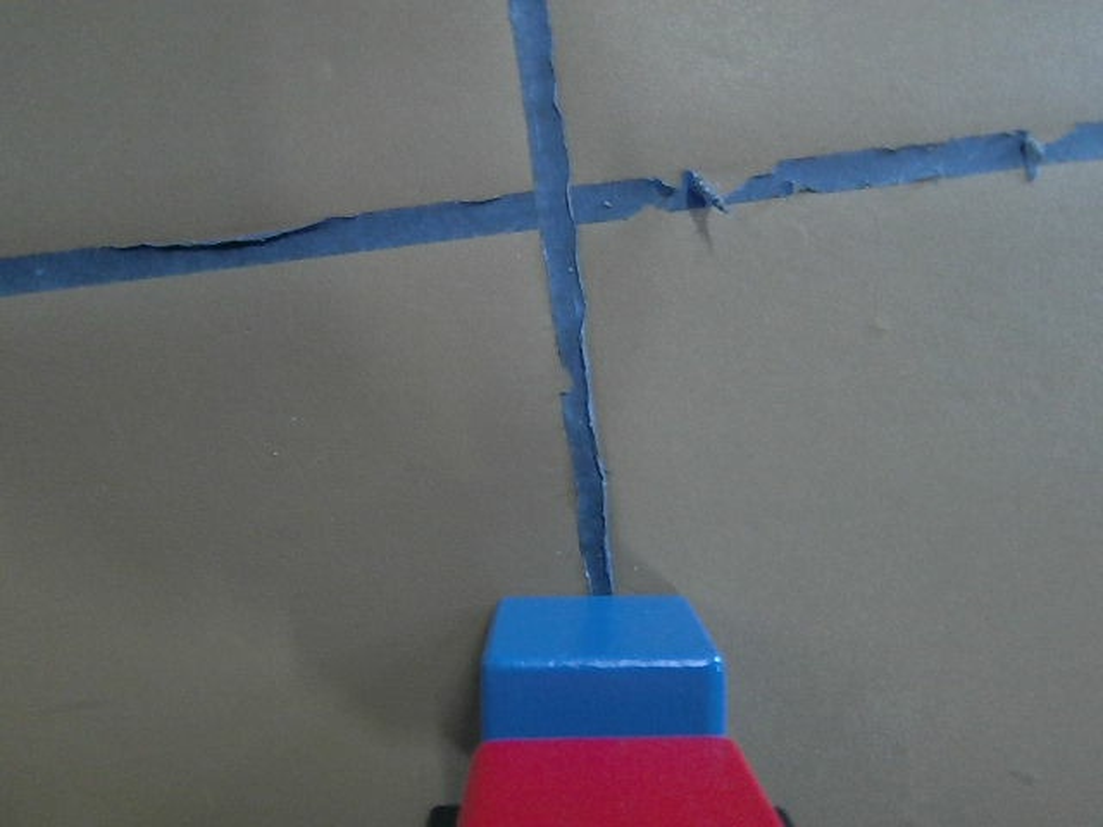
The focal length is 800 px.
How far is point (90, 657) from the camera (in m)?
0.210
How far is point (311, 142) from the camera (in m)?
0.207
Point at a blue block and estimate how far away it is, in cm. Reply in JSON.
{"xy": [576, 667], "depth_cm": 16.1}
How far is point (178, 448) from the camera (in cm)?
20.9
